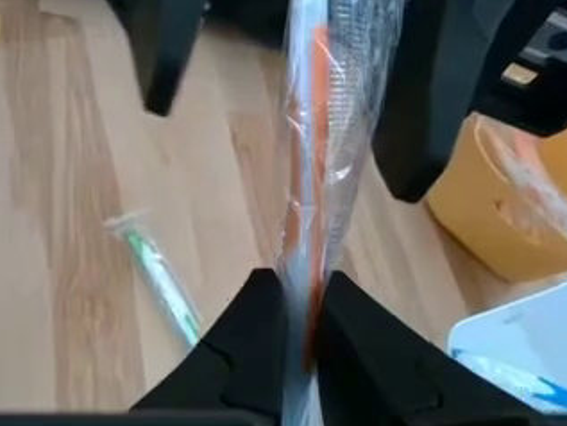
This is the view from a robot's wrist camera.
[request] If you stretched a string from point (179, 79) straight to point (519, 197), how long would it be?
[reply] 0.398 meters.
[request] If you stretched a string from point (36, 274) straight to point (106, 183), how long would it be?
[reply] 0.075 meters.
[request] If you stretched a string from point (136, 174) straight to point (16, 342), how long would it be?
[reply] 0.130 meters.
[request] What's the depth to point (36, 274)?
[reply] 0.304 meters.
